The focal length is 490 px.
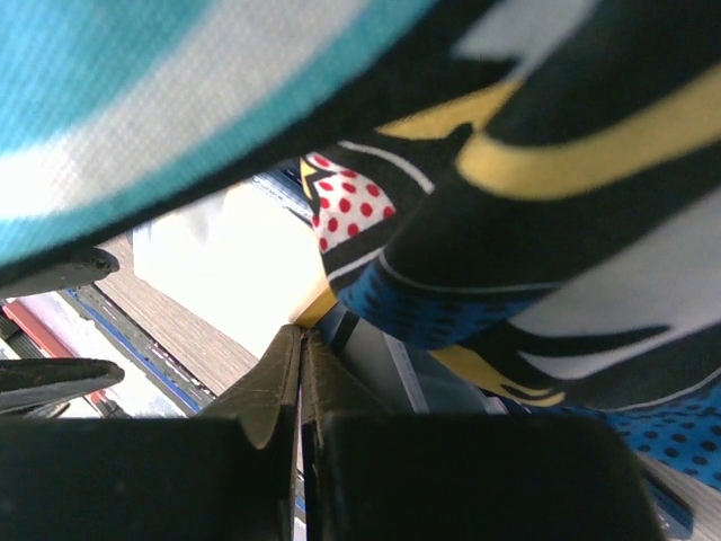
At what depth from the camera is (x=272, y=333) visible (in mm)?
172

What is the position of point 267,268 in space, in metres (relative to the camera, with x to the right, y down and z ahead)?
(-0.028, 0.000, 0.143)

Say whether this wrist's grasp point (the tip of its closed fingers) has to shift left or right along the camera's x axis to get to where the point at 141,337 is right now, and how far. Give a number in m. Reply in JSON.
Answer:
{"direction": "left", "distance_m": 0.134}

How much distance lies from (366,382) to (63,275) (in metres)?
0.100

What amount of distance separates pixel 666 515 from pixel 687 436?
0.028m

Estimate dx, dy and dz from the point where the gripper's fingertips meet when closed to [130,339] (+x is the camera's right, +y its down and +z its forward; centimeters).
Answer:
(-15.9, 3.4, 21.0)

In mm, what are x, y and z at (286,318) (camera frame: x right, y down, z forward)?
(-24, 15, 156)

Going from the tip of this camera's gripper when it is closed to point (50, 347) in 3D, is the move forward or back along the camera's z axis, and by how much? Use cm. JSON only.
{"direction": "forward", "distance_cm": 53.7}

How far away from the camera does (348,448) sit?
3.3cm

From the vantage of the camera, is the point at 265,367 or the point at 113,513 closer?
the point at 113,513

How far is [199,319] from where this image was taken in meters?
0.217

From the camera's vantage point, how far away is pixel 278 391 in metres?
0.090

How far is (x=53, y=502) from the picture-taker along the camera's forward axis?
0.093 feet

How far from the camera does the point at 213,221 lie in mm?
144

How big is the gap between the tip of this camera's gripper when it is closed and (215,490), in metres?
0.116

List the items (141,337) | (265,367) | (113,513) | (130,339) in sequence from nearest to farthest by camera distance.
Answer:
(113,513) < (265,367) < (141,337) < (130,339)

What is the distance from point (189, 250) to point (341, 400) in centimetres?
10.4

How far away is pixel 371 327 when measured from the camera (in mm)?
127

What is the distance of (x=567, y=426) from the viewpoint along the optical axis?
0.116 feet

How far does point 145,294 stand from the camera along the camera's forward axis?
0.250 m

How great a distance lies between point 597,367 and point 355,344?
0.223 feet

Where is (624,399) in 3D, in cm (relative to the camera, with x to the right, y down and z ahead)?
(4.0, 2.0, 7.9)

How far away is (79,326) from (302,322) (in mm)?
403

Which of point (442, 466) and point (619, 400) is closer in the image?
point (442, 466)

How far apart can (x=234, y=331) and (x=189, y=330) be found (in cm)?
5.9

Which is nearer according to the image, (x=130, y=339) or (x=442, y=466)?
(x=442, y=466)

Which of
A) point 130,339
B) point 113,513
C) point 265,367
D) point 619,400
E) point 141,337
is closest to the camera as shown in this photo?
point 113,513
